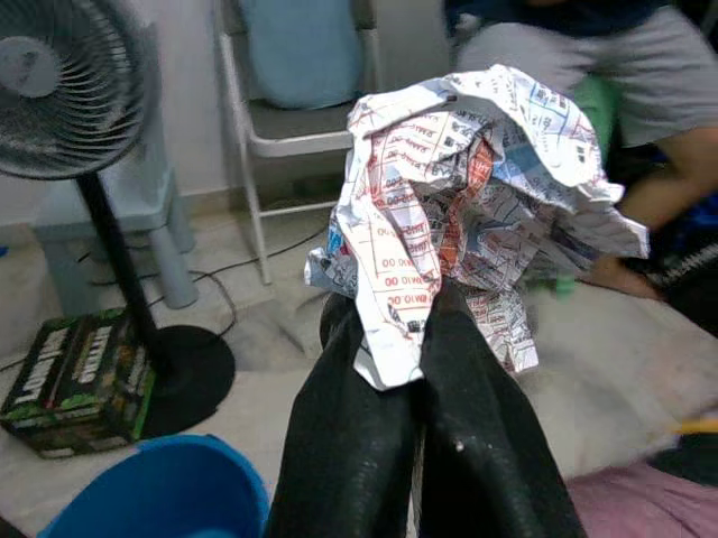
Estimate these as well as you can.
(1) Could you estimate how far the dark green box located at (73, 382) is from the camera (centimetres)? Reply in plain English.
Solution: The distance between the lens and the dark green box located at (73, 382) is 81.3 cm.
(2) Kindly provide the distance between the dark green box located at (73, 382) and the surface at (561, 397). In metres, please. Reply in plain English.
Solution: The real-world distance between the dark green box located at (73, 382) and the surface at (561, 397) is approximately 0.944 m.
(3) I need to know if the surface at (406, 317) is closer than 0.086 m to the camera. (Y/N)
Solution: Y
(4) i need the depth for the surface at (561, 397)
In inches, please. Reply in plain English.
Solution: In this image, the depth of the surface at (561, 397) is roughly 37.6 in.
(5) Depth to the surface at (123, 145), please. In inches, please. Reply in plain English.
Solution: The surface at (123, 145) sits 23.2 in from the camera.
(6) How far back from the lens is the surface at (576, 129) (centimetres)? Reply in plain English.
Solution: In camera coordinates, the surface at (576, 129) has a depth of 9.0 cm.
